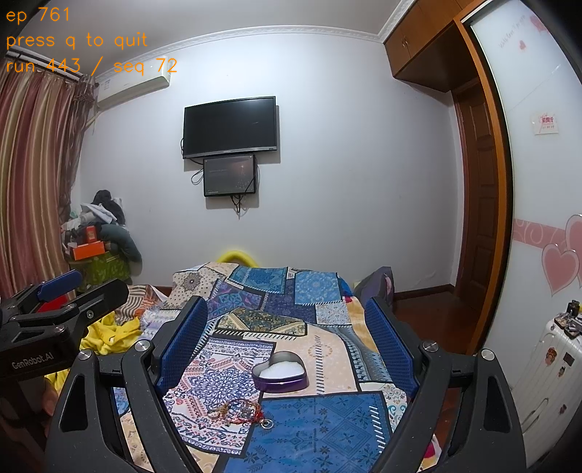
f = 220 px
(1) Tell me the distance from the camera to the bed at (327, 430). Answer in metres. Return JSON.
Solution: {"answer_m": 0.23}
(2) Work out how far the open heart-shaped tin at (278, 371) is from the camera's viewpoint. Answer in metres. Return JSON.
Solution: {"answer_m": 0.38}
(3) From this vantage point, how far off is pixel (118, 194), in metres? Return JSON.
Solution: {"answer_m": 1.62}
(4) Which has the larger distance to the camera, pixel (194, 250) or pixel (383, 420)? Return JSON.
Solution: {"answer": "pixel (194, 250)"}
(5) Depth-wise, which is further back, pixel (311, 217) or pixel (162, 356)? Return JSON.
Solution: {"answer": "pixel (311, 217)"}
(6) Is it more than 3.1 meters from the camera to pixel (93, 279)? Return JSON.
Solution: {"answer": false}
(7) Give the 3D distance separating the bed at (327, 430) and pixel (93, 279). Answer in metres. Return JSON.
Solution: {"answer_m": 1.87}
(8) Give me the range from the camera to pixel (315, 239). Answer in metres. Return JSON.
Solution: {"answer_m": 1.72}
